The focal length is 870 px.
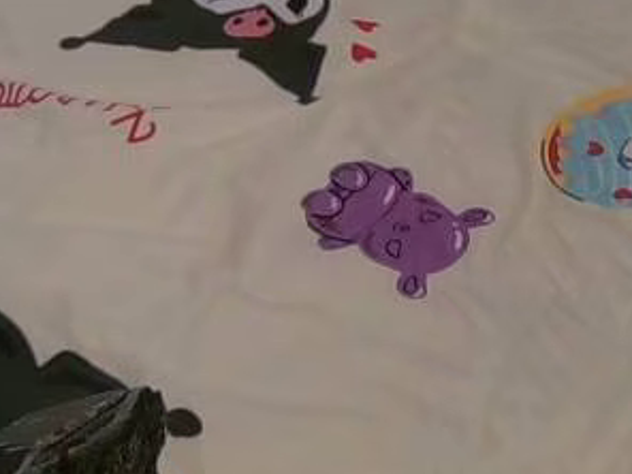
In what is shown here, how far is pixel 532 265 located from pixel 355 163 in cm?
14.1

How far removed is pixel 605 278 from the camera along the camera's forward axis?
0.519 m

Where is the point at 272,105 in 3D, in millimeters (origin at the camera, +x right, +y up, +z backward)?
(-31, 92, -645)

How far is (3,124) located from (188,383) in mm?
272

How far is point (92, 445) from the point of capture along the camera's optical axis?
8.5 cm

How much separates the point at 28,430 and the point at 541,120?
59.0cm

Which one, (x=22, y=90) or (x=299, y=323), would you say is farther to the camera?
(x=22, y=90)

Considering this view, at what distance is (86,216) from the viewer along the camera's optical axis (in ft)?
1.813

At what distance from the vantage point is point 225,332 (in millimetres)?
482

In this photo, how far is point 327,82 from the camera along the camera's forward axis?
2.212 ft

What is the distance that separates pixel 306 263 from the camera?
0.525 meters

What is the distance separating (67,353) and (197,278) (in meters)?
0.087

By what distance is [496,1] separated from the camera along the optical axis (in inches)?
30.21

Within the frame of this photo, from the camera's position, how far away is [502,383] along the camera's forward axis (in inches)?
17.93

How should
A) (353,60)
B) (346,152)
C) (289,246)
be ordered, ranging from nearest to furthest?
(289,246) < (346,152) < (353,60)

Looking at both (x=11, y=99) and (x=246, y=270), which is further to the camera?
(x=11, y=99)

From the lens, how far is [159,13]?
2.446ft

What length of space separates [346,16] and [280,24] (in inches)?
2.19

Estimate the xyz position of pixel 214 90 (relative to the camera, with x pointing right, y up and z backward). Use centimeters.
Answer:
(-7.4, 10.5, -65.8)

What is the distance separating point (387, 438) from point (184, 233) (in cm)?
19.2

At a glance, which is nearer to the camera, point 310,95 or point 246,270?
point 246,270

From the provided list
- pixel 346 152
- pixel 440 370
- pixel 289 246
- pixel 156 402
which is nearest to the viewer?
pixel 156 402

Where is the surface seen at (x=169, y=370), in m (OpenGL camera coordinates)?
(-0.077, -0.071, -0.460)
